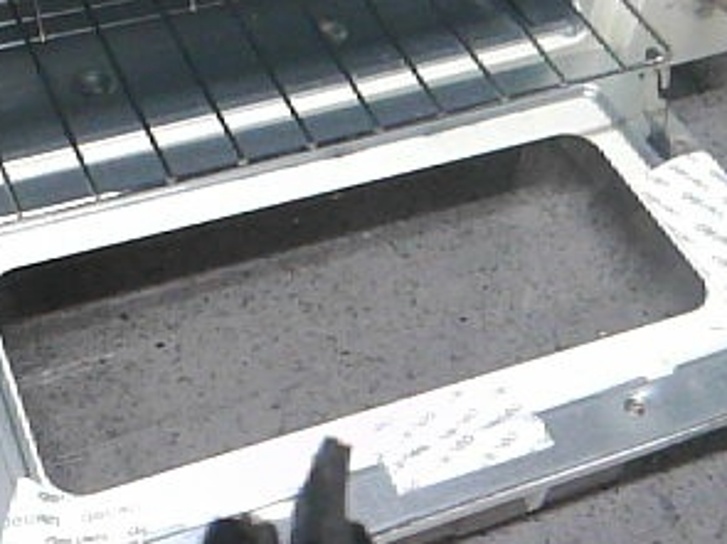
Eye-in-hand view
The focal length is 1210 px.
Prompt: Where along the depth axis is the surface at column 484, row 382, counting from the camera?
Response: About 36.5 centimetres.

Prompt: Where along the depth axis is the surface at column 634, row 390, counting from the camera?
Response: About 36.8 centimetres.

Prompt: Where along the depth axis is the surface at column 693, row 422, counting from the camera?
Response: About 36.3 centimetres.

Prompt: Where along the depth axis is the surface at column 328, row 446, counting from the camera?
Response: About 14.2 centimetres.

